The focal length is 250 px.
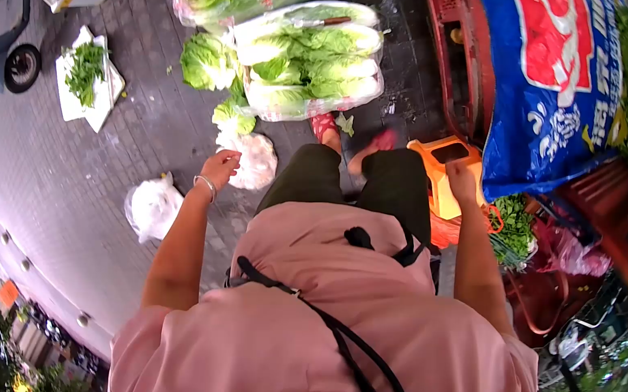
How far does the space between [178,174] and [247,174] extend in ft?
1.367

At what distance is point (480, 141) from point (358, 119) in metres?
0.515

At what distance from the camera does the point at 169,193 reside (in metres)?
1.148

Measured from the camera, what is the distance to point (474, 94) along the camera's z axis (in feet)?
2.147

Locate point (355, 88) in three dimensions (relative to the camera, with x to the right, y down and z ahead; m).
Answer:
(0.139, -0.358, 0.771)

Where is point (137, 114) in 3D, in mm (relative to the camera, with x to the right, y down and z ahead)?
(-893, -404, 978)

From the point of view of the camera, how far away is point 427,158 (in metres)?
0.933

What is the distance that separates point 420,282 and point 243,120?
94.2cm

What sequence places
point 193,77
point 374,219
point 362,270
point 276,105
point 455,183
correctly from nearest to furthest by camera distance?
point 362,270
point 374,219
point 455,183
point 276,105
point 193,77

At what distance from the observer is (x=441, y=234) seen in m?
1.162

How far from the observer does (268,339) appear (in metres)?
0.141

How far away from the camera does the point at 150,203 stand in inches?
40.78

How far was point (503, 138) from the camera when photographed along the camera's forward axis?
0.567 m

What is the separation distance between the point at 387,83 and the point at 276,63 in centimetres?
46.6

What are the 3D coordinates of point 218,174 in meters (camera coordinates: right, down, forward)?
(-0.182, -0.041, 0.451)

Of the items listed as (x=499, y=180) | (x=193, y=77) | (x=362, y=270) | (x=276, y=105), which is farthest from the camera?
(x=193, y=77)

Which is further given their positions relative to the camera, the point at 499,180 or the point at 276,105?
the point at 276,105

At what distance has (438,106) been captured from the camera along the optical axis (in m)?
0.962

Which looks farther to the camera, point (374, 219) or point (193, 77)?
point (193, 77)

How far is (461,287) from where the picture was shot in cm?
34.1

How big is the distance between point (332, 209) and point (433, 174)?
659 mm

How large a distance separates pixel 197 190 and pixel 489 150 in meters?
0.765

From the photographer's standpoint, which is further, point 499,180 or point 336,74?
point 336,74
